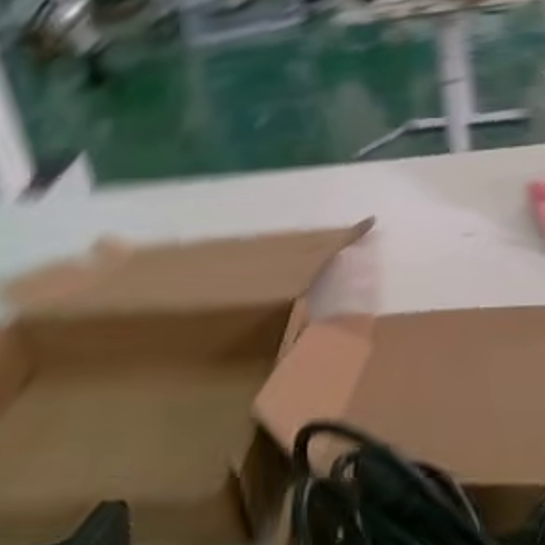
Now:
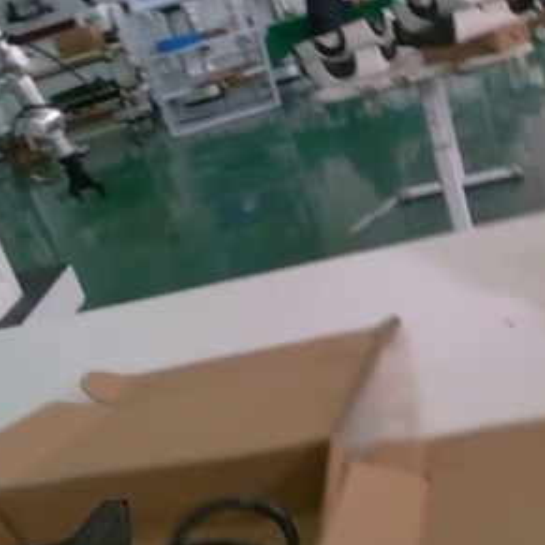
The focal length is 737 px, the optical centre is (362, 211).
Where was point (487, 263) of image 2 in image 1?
[462, 184]
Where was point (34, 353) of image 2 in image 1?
[50, 220]
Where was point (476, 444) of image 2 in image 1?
[418, 322]
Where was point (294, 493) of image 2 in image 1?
[263, 343]
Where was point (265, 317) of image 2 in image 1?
[258, 210]
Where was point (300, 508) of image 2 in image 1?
[266, 356]
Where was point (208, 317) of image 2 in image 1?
[208, 205]
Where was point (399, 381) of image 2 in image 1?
[366, 271]
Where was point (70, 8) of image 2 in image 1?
out of view
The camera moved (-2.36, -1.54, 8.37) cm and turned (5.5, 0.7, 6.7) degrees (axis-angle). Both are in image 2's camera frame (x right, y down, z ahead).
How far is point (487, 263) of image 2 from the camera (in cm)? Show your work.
Match in image 1: (462, 184)
Lens distortion: small
With the camera's turn undone = (462, 184) rotated by (-5.5, -0.7, -6.7) degrees = (453, 244)
Disparity in x = 453 - 487 = -34 px
Pixels from centre = 453 - 362 = 91 px
Depth = (focal length * move right - pixels from centre * move ahead) / disparity = (737 * (-2.36) - 91 * 8.37) / (-34) = (-1739.32 - 761.67) / (-34) = -2500.99 / (-34) = 73.6 cm
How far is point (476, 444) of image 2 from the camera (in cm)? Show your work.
Match in image 1: (418, 322)
Lens distortion: small
With the camera's turn undone = (418, 322) rotated by (-5.5, -0.7, -6.7) degrees = (427, 388)
Disparity in y = 388 - 444 = -56 px
Pixels from centre = 388 - 211 = 177 px
Depth = (focal length * move down - pixels from centre * move ahead) / disparity = (737 * (-1.54) - 177 * 8.37) / (-56) = (-1134.98 - 1481.49) / (-56) = -2616.47 / (-56) = 46.7 cm
